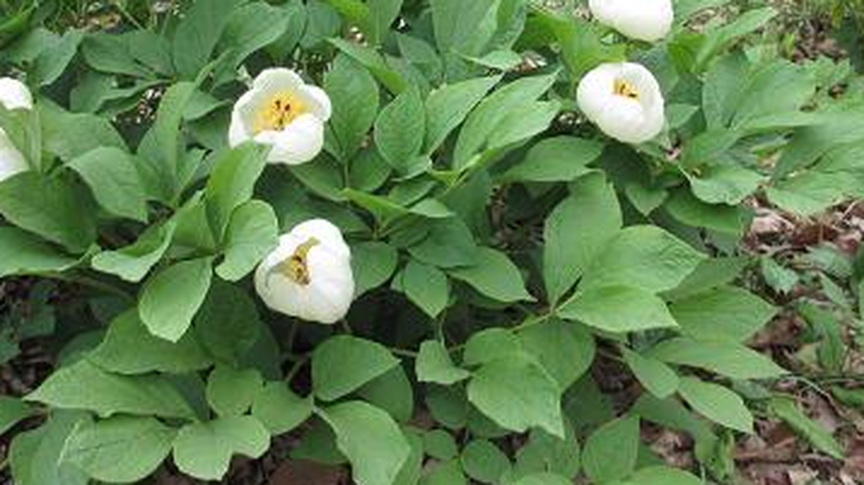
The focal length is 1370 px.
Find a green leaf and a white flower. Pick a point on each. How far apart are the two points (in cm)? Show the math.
Green leaf: at (109, 392), depth ≈ 72.6 cm
White flower: at (310, 273), depth ≈ 76.5 cm
Difference across the image ≈ 11.8 cm
Depth difference = 76.5 - 72.6 = 3.9 cm
Total distance = sqrt(difference across the image^2 + depth difference^2) = sqrt(11.8^2 + 3.9^2) = 12.4 cm
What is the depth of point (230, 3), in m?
0.892
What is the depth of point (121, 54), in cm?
89.4
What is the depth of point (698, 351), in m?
0.861
